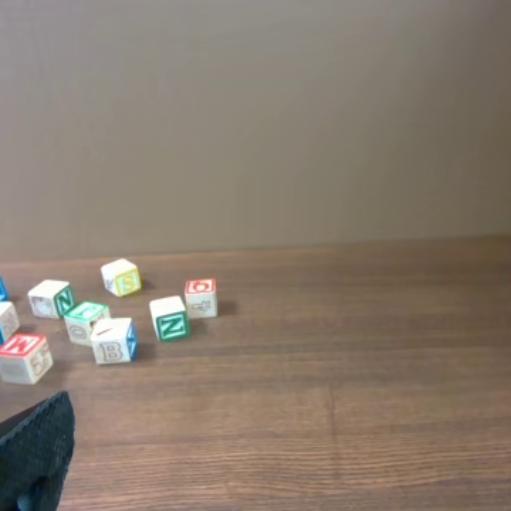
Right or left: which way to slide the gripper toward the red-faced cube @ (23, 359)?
left
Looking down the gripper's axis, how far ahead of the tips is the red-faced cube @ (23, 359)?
23.6 cm
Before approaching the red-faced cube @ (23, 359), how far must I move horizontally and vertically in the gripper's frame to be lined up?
22.8 cm to the left, then 16.7 cm down
